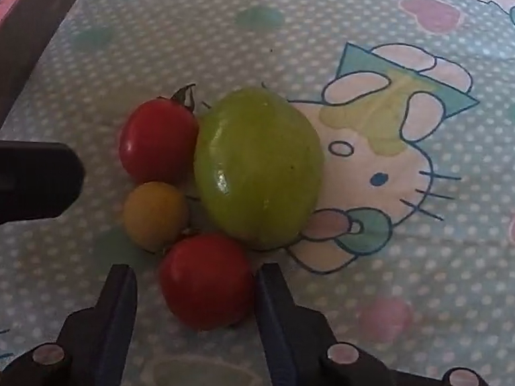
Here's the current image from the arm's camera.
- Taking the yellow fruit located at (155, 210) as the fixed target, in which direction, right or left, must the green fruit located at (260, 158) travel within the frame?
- left
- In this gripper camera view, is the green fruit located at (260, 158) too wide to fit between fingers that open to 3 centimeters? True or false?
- true
